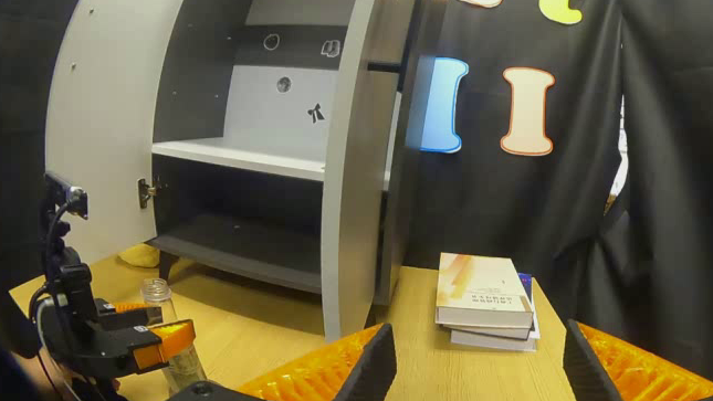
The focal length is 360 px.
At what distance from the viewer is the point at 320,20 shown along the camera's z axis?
77.8 centimetres

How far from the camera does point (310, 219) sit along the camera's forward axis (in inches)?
33.82

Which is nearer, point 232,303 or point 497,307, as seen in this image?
point 497,307

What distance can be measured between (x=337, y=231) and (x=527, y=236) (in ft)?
2.917

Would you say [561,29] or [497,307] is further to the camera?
[561,29]

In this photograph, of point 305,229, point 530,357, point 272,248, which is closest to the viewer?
point 530,357

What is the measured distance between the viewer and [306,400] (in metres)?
0.094

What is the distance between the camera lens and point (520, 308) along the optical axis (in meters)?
0.573

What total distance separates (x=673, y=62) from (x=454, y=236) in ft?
2.815

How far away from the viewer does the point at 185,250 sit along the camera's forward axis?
0.666 meters

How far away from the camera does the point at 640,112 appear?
72.2 cm

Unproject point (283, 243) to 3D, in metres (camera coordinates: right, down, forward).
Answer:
(-0.163, 0.104, 0.754)

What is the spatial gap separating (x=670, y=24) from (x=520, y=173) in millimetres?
698

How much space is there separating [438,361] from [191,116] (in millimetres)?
766

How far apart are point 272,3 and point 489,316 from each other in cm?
98.0

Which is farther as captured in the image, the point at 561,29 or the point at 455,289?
the point at 561,29

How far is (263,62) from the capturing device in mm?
829

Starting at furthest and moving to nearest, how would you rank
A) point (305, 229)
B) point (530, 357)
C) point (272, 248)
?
point (305, 229) → point (272, 248) → point (530, 357)

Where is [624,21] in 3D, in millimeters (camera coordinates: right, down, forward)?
(824, -689, 763)

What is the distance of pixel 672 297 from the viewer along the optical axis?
550 millimetres

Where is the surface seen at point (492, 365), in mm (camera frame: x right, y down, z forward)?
(226, 360, 563)

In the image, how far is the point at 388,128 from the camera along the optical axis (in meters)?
0.479

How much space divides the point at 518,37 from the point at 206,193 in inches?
39.45
